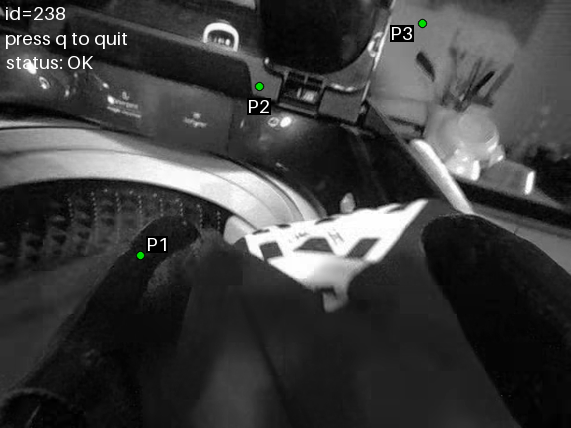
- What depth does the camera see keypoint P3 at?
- 37.3 inches from the camera.
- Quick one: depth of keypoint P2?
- That's 16.6 inches.
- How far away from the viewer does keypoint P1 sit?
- Somewhere near 2.9 inches.
